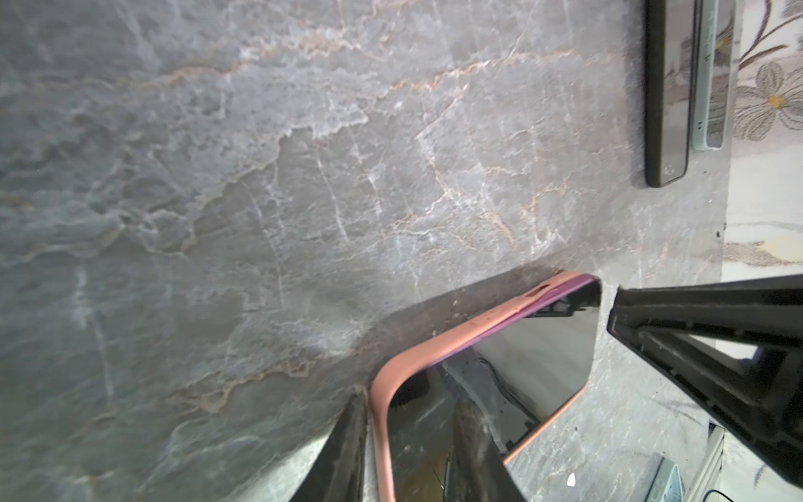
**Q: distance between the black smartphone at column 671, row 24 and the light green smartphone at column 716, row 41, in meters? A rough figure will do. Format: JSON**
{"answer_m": 0.13}

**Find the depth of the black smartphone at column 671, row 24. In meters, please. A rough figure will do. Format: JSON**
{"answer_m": 0.21}

